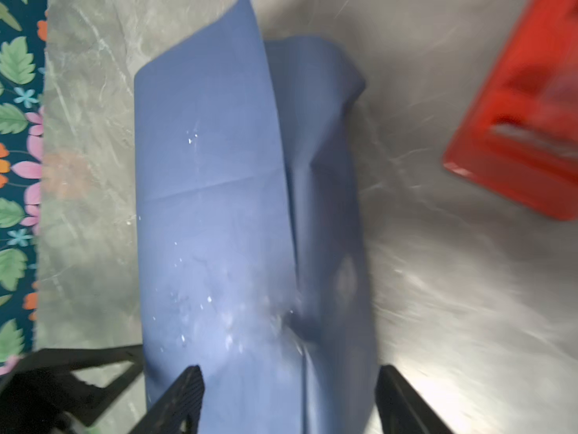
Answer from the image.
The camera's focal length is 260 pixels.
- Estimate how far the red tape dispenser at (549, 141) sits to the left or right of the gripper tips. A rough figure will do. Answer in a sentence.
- The lateral move that lines the hand up with the red tape dispenser at (549, 141) is 8 centimeters right.
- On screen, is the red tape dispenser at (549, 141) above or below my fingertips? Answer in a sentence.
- In the frame, the red tape dispenser at (549, 141) is above the fingertips.
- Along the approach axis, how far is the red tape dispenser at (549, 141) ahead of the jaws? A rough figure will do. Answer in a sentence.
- Projected onto the approach axis, the distance from the fingertips to the red tape dispenser at (549, 141) comes to 2 centimeters.
